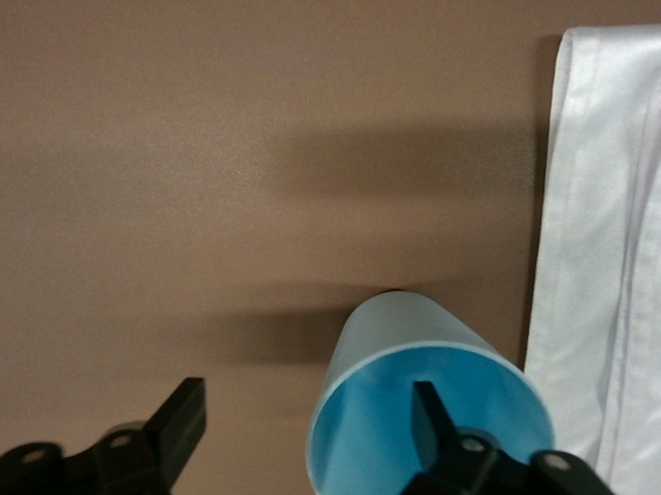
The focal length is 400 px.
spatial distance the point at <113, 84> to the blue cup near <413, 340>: 17 centimeters
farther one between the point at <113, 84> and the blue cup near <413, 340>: the point at <113, 84>
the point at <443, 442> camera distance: 11 centimeters
